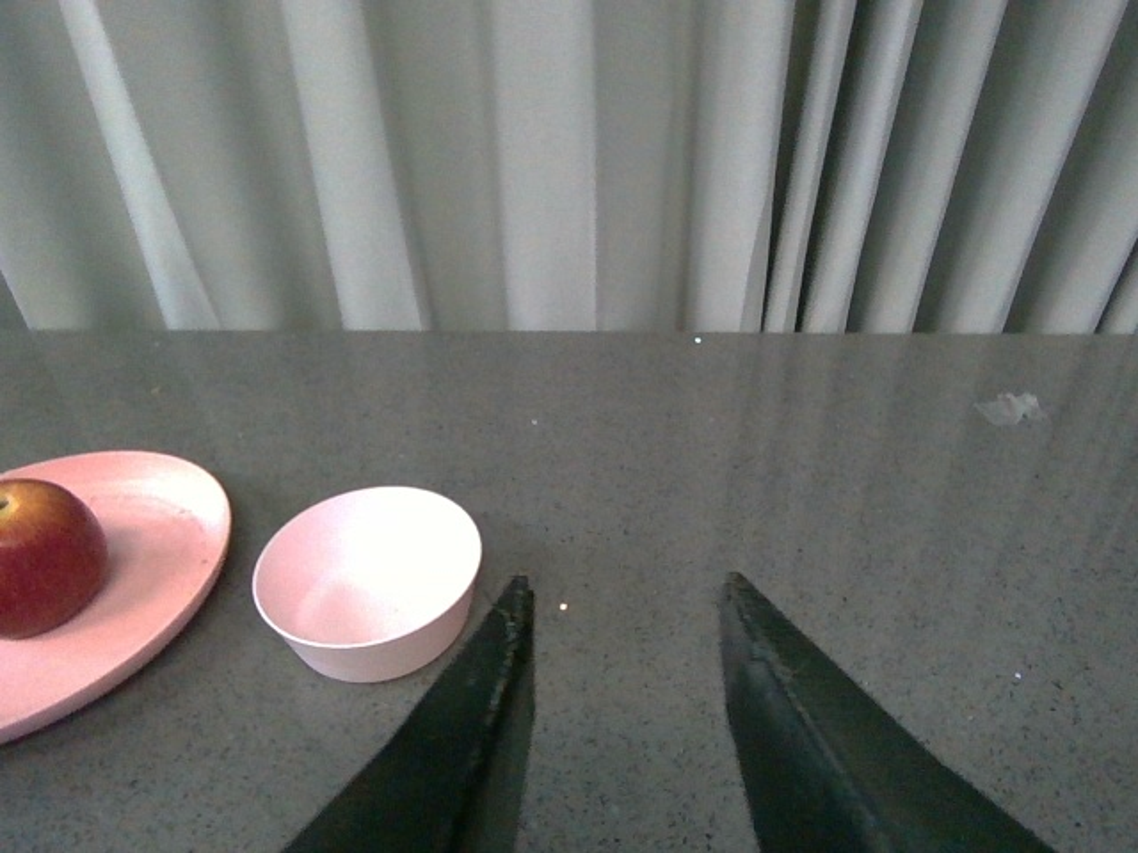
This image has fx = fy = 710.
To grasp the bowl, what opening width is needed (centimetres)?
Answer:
It measures about 11.9 cm.
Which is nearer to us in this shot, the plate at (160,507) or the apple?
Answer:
The apple, I think.
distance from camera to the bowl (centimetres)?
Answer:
It's roughly 42.1 cm from the lens.
